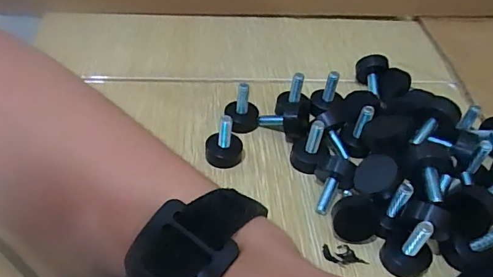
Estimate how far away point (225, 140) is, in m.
0.265
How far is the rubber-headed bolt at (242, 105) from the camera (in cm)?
29.6
